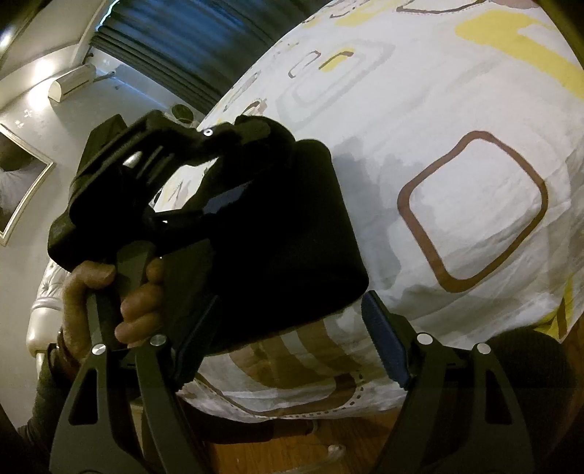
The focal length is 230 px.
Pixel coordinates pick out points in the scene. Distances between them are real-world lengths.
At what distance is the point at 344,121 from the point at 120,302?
0.943 ft

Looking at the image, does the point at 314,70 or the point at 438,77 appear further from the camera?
the point at 314,70

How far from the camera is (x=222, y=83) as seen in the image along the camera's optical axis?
2.36 meters

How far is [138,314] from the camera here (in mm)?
115

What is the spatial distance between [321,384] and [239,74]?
3166 mm

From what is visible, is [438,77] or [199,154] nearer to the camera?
[199,154]

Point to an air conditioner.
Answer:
(73, 82)

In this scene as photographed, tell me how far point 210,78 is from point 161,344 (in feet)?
10.53

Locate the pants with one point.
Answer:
(292, 233)

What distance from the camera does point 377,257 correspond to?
0.501 ft

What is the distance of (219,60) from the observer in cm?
209.8

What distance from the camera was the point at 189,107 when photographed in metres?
2.42

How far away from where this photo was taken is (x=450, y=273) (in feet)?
0.37

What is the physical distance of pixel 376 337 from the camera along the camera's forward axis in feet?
0.29

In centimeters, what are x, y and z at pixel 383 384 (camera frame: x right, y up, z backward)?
(8.7, -13.9, -16.6)

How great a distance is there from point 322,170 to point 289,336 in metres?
0.14

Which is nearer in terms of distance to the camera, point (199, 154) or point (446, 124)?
point (199, 154)

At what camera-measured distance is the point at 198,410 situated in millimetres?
374

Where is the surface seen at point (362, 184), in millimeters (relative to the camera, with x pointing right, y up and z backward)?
(63, 47, -190)
